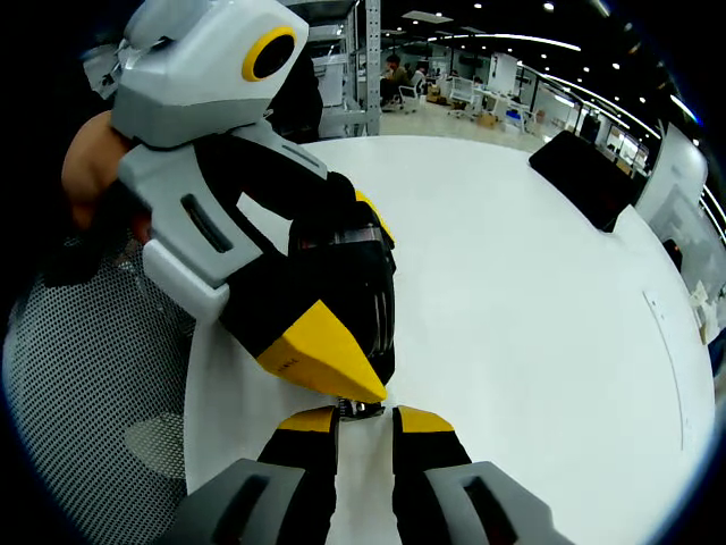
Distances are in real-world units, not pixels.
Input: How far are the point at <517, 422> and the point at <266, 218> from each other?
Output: 313 millimetres
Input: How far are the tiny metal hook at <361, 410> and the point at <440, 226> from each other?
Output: 190 millimetres
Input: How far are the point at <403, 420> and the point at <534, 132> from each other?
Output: 4893 millimetres
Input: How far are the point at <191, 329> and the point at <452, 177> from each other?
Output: 372 millimetres
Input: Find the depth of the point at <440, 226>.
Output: 235 millimetres
